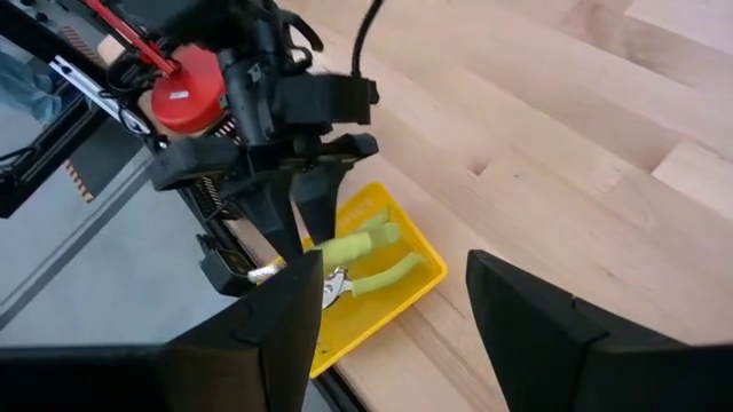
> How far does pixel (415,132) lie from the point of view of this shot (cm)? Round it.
42 cm
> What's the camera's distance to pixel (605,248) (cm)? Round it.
32 cm
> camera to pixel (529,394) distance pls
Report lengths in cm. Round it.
7 cm
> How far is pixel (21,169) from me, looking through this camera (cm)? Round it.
62 cm
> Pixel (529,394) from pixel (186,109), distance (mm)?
565 mm
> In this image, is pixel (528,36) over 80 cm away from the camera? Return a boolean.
False
